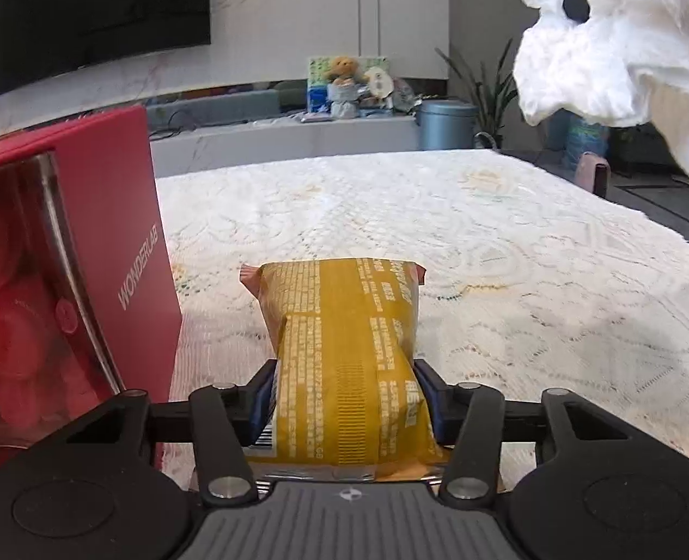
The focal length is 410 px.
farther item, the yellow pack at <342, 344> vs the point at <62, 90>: the point at <62, 90>
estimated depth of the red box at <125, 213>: 135 mm
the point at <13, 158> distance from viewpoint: 71 mm
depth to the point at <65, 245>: 88 mm
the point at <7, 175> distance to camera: 73 mm
